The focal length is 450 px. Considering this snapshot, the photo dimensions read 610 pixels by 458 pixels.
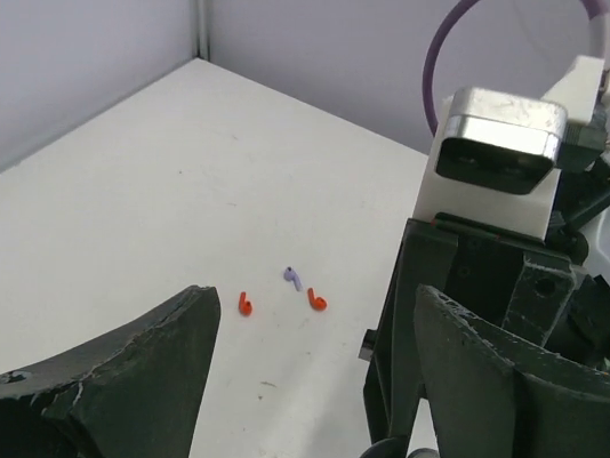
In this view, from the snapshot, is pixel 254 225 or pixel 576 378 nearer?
pixel 576 378

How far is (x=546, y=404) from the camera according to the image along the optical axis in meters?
0.06

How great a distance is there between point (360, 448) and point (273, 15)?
0.70 m

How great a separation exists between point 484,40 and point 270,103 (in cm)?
36.4

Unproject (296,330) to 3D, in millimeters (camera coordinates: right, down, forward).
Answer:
(-10, 116, 509)

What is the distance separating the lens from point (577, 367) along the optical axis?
8.1 cm

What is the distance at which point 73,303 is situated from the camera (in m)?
0.50

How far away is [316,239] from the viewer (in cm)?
60.6

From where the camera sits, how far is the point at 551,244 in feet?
0.92

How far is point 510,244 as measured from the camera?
0.611 feet

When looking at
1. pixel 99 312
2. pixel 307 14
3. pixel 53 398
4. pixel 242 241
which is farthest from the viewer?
pixel 307 14

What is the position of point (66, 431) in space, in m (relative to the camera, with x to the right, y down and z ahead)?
(-0.035, 0.029, 0.064)

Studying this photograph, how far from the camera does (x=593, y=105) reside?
16.3 centimetres

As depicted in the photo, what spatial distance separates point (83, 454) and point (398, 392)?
0.14 metres

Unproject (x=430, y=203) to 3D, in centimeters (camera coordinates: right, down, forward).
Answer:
(5.7, -1.1, 20.4)

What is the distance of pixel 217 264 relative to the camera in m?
0.56

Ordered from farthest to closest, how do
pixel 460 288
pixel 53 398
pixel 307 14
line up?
pixel 307 14 > pixel 460 288 > pixel 53 398

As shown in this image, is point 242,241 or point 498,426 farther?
point 242,241

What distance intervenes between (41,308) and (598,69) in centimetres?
53.2

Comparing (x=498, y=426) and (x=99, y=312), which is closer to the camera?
(x=498, y=426)

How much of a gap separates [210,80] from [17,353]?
56.4 cm

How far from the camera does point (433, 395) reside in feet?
0.40

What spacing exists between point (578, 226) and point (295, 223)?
0.39 m
